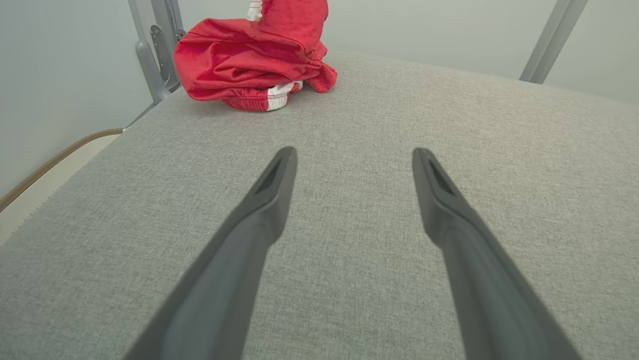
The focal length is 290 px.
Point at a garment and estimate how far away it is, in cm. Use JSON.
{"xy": [246, 60], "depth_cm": 29.4}
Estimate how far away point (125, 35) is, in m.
0.65
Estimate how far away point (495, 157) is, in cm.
28.6
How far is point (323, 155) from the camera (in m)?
0.27
